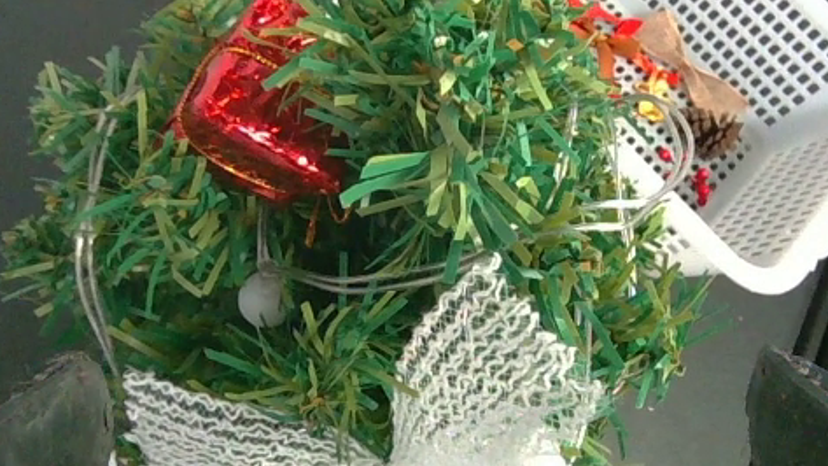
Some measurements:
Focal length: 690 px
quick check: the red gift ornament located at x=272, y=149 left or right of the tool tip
left
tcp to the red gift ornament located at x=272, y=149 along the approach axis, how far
0.055 m
